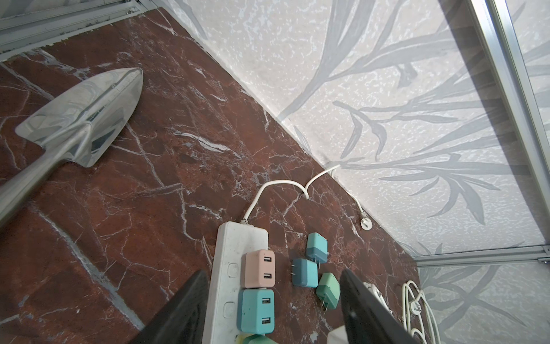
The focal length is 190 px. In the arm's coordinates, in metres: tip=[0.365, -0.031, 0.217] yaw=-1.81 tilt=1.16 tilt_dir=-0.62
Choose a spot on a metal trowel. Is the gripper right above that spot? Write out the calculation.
Metal trowel: at (80, 119)
Going straight down, the gripper lands at: (160, 290)
Offset right in the picture ≈ -0.135 m
Offset up in the picture ≈ 0.158 m
Picture right, in the arm's axes = (cos(yaw), sin(yaw)) = (cos(-1.81), sin(-1.81)) = (-0.237, -0.972)
Picture up, in the arm's axes = (-sin(yaw), cos(yaw)) = (0.972, -0.237)
Move = offset right × picture right + offset up × picture up = -0.135 × (-0.237, -0.972) + 0.158 × (0.972, -0.237) = (0.186, 0.094) m
Goal = tip + move = (0.365, -0.031) + (0.186, 0.094) = (0.551, 0.063) m
Length of the move = √(0.186² + 0.094²) = 0.208 m
Lined up (within 0.02 m)? 0.208 ≥ 0.02, so no
